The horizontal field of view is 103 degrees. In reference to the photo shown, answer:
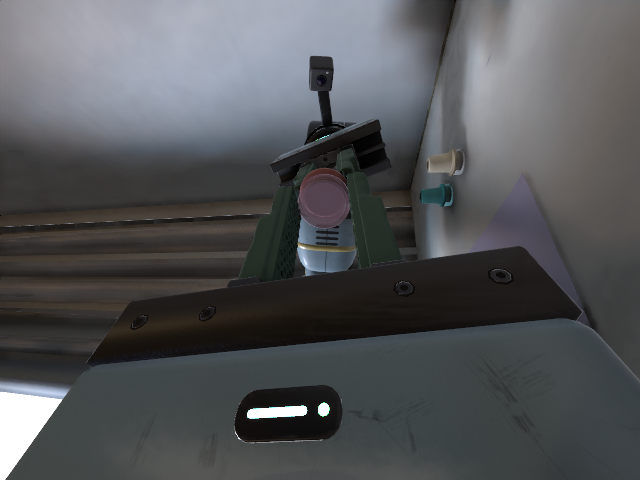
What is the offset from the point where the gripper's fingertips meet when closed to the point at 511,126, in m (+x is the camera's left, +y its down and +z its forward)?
(-0.151, -0.064, 0.052)

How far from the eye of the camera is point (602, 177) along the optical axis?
0.412 feet

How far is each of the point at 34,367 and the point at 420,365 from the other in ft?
3.814

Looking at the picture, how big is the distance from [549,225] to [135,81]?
23.74 inches

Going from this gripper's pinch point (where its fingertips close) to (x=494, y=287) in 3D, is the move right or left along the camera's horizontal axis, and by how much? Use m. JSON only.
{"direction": "right", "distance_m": 0.036}

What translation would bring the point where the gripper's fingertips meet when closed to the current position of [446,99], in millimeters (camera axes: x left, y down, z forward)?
(-179, -174, 212)

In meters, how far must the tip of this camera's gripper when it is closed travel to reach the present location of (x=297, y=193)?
0.029

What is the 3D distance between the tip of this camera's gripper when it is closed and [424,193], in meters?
0.250

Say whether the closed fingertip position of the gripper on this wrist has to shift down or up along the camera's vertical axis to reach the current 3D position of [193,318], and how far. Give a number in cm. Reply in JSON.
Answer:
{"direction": "down", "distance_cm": 4.8}

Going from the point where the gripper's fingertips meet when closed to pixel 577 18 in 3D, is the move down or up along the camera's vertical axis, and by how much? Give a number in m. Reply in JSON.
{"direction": "up", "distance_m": 0.093}

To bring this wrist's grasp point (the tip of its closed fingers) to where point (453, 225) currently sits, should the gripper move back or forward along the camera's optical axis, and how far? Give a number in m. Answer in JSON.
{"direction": "forward", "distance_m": 0.198}

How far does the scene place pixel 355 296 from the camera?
0.198 feet

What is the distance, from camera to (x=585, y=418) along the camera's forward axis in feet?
0.115

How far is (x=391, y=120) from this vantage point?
1.600ft

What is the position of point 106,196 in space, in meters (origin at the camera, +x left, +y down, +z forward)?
(0.680, -0.139, 0.808)

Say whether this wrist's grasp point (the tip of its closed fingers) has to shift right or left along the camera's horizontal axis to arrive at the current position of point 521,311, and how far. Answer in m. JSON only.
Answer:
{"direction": "right", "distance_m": 0.037}

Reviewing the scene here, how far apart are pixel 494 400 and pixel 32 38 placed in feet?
2.168

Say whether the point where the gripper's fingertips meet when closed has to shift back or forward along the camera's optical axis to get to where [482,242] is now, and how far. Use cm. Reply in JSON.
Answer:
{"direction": "forward", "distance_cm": 11.0}

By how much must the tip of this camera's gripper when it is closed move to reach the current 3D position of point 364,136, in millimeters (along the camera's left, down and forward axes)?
(-39, -68, 82)

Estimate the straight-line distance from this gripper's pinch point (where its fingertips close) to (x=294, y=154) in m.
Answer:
0.112
